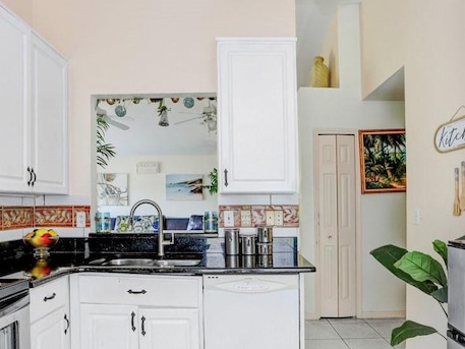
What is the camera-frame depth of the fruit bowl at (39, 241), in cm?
244.9
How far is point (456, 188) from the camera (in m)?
2.234
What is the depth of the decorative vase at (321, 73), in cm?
411.3
